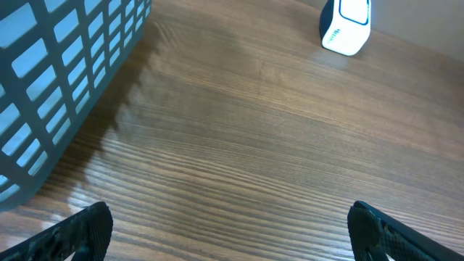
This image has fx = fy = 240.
Operator: What side-to-side motion aligns the claw with the grey-blue basket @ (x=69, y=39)?
Robot: left 0.120 meters
Operator: How far to go forward till I'm level with the grey-blue basket?
Robot: 0.113 meters
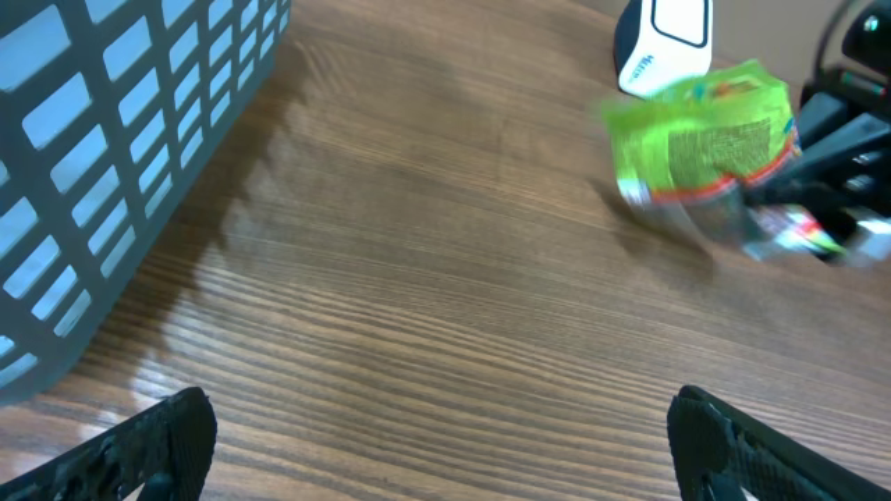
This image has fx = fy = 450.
Operator: What side-to-side motion aligns the claw with the grey-blue basket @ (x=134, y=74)?
Robot: left 0.120 meters
Operator: How far to go forward till I'm level with the grey-blue basket?
Robot: 0.113 meters
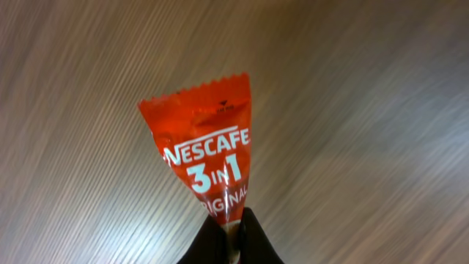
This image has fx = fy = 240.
Operator: What side-to-side motion aligns the claw with the packet?
Robot: left 0.010 meters
